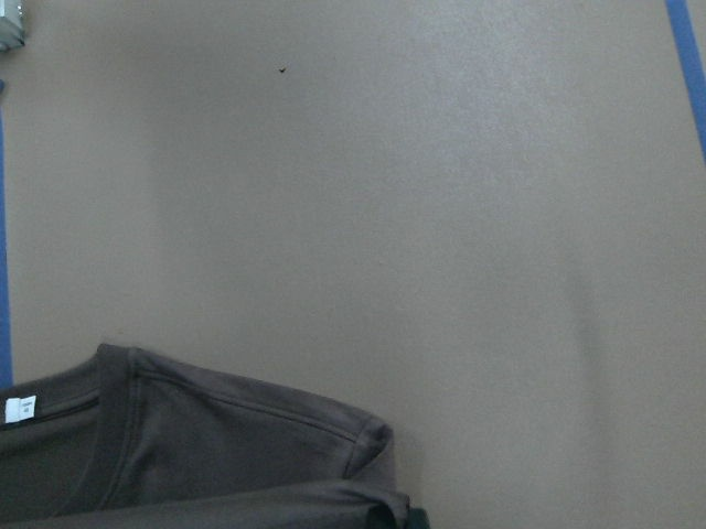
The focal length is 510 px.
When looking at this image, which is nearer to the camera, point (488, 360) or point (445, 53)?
point (488, 360)

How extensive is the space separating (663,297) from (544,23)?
0.160 metres

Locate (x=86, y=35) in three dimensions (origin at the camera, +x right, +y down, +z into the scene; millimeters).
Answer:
(-167, -142, 318)

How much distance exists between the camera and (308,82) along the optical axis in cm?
29.5

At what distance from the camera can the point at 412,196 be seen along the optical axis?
0.278 meters

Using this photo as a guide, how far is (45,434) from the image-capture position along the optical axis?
0.285 meters

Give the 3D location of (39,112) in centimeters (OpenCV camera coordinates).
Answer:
(-19.5, -9.3, 31.5)

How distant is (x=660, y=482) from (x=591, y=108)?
0.623ft

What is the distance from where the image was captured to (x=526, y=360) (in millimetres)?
258

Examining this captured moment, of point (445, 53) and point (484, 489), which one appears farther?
point (445, 53)

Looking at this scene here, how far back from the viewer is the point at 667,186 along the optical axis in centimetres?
26.0

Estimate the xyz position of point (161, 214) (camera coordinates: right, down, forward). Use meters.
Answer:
(-0.112, -0.028, 0.296)

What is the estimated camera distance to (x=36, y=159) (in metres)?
0.311

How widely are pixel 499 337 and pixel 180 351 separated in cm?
17.2

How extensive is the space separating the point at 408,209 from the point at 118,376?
185 mm

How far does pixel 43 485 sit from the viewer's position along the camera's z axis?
0.281 meters

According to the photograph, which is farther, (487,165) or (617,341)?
(487,165)

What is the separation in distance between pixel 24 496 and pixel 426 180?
0.927 ft

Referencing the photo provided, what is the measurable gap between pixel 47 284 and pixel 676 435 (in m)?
0.346

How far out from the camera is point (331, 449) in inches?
10.29

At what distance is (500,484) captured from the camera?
0.825 feet
